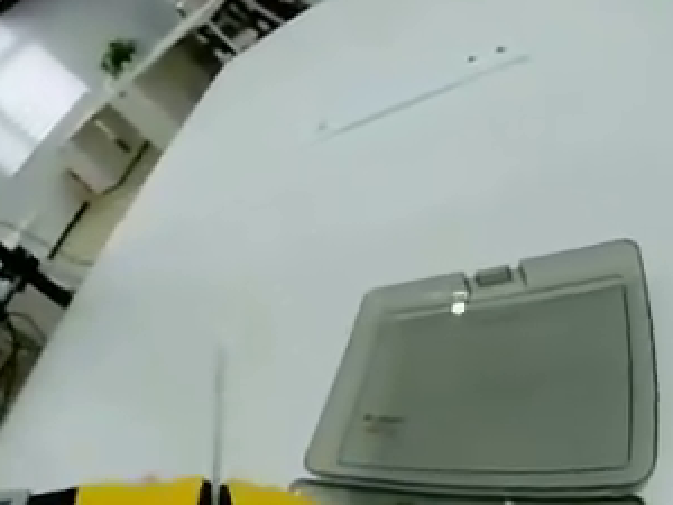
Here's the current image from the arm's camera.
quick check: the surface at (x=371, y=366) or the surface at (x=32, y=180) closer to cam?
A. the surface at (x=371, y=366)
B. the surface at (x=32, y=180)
A

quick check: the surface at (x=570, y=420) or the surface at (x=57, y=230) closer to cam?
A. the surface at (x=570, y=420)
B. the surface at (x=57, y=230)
A

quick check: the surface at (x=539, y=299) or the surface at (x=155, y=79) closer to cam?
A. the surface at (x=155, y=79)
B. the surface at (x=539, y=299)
B

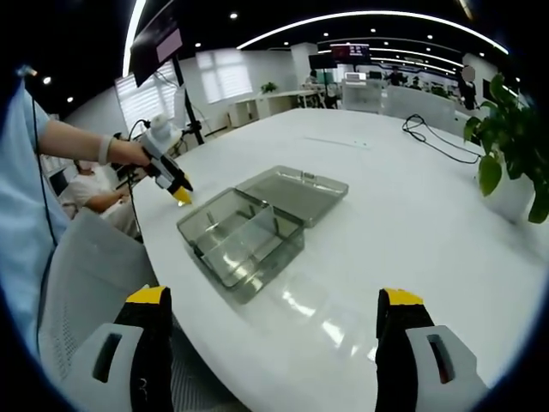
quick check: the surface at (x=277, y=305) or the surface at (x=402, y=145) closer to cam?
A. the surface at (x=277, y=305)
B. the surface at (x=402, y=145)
A

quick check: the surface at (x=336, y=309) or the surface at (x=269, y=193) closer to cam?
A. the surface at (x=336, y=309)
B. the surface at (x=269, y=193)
A

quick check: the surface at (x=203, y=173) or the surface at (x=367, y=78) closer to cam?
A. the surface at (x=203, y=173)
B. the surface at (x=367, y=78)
A

